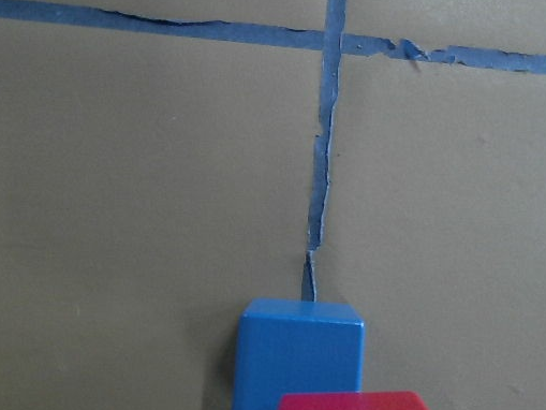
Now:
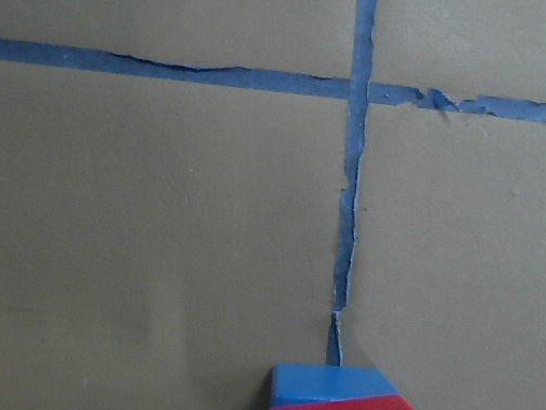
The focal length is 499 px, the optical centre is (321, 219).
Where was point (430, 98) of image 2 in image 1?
[401, 48]
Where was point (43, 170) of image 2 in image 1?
[38, 118]
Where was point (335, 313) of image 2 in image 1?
[309, 252]
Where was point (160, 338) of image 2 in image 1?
[146, 273]
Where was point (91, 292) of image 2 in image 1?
[83, 230]
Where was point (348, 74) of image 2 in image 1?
[322, 26]
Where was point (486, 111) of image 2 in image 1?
[456, 60]
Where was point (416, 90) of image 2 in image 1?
[388, 41]
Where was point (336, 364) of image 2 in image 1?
[310, 299]
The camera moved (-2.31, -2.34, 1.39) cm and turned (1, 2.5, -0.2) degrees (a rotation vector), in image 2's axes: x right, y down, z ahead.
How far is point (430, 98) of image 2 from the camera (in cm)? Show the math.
Same point in image 1: (401, 48)
Lens distortion: small
Without the rotation = (401, 48) rotated by (-1, -2.5, 0.2) degrees = (379, 59)
Disparity in x = 379 - 430 = -51 px
Pixels from centre = 379 - 321 = 58 px
Depth = (focal length · move right - pixels from centre · move ahead) / disparity = (499 · (-2.31) - 58 · 1.39) / (-51) = (-1152.69 - 80.62) / (-51) = -1233.31 / (-51) = 24.2 cm
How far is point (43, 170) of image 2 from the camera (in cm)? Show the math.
Same point in image 1: (38, 118)
Lens distortion: small
Without the rotation = (38, 118) rotated by (-1, -2.5, 0.2) degrees = (10, 123)
Disparity in y = 123 - 170 = -47 px
Pixels from centre = 123 - 219 = -96 px
Depth = (focal length · move down - pixels from centre · move ahead) / disparity = (499 · (-2.34) - (-96) · 1.39) / (-47) = (-1167.66 - (-133.44)) / (-47) = -1034.22 / (-47) = 22.0 cm
